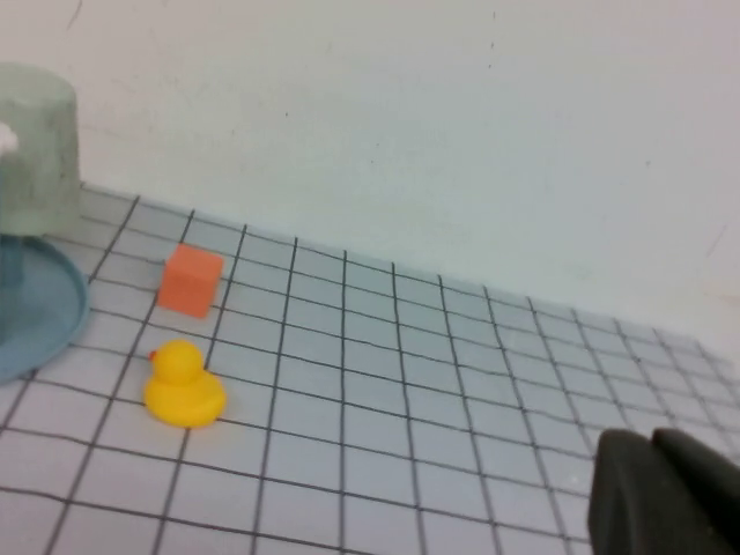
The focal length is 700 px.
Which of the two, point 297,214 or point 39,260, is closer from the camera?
point 39,260

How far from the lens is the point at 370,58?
1.973ft

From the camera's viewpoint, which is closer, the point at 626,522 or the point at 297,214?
the point at 626,522

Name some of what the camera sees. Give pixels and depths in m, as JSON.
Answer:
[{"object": "duck", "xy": [184, 386], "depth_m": 0.436}, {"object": "orange block", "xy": [190, 278], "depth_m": 0.525}]

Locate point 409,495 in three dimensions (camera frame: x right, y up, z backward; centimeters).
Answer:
(3.1, -13.5, -45.1)

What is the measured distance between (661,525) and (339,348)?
48.2cm

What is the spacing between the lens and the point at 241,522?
1.288 ft

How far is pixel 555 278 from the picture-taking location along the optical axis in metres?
0.740

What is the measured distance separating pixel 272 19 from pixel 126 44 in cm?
12.4

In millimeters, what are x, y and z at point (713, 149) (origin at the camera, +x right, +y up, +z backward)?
(333, 130, -665)

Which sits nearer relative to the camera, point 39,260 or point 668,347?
point 39,260

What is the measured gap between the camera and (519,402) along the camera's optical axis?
57.9 centimetres

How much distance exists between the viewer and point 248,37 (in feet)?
1.927

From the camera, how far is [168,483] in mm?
398

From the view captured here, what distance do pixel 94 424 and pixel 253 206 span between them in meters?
0.311

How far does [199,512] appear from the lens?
1.277 ft

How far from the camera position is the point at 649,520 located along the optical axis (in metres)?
0.084

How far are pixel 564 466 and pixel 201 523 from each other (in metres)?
0.279
